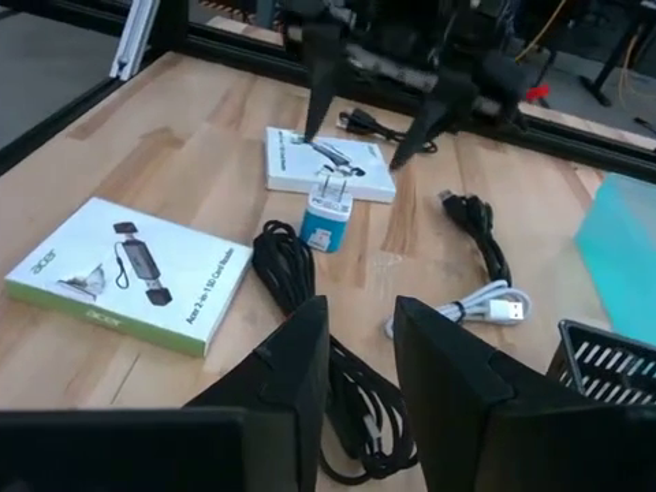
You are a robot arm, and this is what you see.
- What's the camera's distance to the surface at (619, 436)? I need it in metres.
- Approximately 0.036 metres.
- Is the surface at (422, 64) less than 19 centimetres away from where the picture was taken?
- Nope
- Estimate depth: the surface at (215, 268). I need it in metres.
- Maybe 0.288 metres.
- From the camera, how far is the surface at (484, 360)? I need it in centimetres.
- About 7.3 centimetres from the camera.
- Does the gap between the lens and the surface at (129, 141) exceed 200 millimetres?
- Yep
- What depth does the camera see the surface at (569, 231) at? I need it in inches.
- I'd estimate 17.8 inches.
